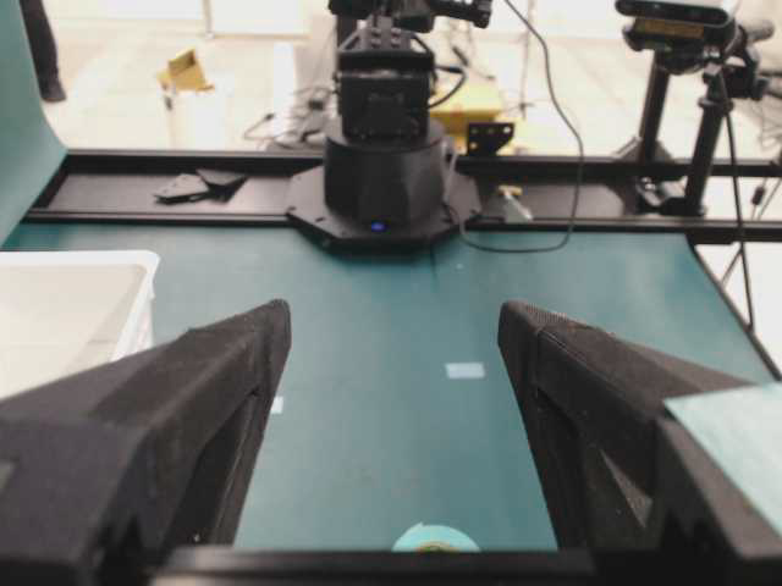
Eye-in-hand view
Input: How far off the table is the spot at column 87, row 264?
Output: 5 inches
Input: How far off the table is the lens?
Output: 15 inches
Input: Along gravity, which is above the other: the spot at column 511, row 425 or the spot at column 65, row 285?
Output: the spot at column 65, row 285
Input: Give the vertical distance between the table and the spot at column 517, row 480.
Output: 0 inches
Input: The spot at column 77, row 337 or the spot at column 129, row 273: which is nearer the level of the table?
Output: the spot at column 77, row 337
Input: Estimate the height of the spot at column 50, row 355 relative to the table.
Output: 2 inches
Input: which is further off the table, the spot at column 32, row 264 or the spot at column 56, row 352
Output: the spot at column 32, row 264
